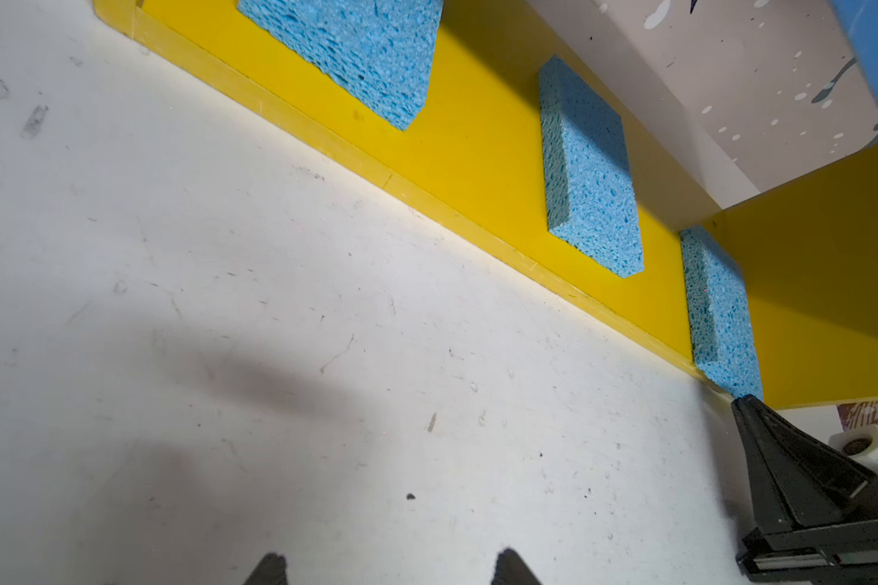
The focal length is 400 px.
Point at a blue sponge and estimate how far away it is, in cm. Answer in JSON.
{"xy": [592, 205], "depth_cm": 23.1}
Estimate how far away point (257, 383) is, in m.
0.132
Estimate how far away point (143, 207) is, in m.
0.125
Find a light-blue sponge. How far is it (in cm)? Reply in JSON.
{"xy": [715, 297], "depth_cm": 30.8}
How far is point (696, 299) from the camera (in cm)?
31.0
